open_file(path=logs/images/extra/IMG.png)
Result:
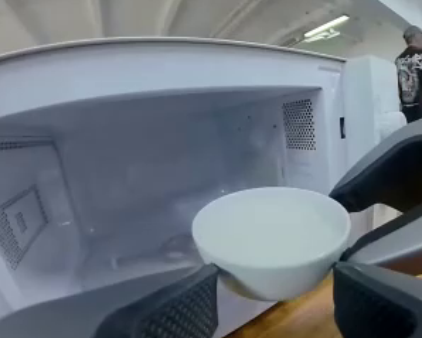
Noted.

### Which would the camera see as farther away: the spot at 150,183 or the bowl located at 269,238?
The spot at 150,183, by depth.

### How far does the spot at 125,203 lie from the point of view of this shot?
Its depth is about 38.8 cm.

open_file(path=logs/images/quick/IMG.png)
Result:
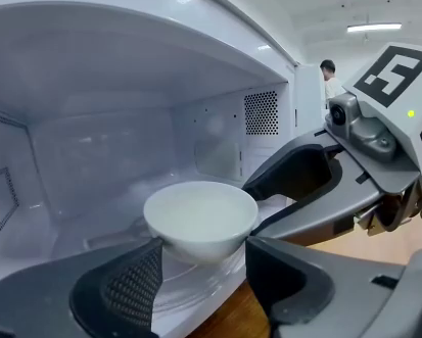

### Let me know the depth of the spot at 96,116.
Roughly 23.1 cm from the viewpoint.

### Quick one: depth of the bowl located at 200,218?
That's 10.8 cm.

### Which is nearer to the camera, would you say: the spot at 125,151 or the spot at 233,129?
It's the spot at 233,129.

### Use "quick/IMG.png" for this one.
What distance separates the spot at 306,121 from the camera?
19.3 cm, roughly.

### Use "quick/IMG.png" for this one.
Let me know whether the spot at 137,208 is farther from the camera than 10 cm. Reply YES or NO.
YES.

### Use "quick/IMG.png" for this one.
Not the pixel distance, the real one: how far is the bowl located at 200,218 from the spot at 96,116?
Looks like 26.8 cm.

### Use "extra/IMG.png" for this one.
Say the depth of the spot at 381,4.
I'd say 145.9 cm.

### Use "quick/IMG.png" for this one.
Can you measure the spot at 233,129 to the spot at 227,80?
8.3 cm

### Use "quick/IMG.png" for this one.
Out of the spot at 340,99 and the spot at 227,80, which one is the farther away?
It would be the spot at 227,80.

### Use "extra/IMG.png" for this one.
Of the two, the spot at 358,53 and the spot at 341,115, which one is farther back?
The spot at 358,53 is more distant.

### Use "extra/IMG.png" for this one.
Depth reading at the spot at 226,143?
40.3 cm.

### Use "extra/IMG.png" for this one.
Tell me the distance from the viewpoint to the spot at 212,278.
About 8.7 cm.

